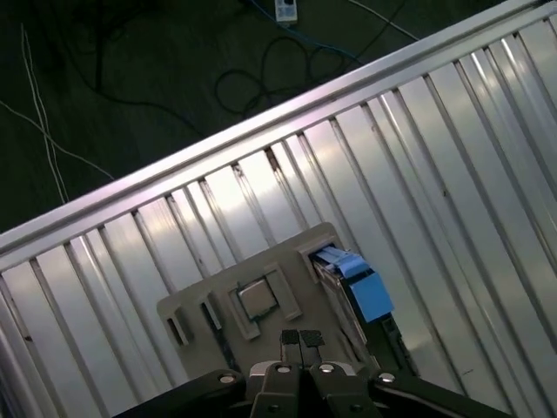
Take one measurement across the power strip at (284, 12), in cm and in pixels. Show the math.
Real size ≈ 7.8 cm
Opposite edges: (275, 12), (297, 12)
Size in the image = 297 − 275 = 22 px
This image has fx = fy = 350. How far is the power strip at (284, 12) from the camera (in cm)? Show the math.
Depth = focal length × real size ÷ size in the image = 350 × 7.8 ÷ 22 = 124.1 cm
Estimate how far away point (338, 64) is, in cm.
125.0
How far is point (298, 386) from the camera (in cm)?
10.4
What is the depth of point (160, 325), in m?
0.372
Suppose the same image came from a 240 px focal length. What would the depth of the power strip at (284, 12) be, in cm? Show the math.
Depth = focal length × real size ÷ size in the image = 240 × 7.8 ÷ 22 = 85.1 cm
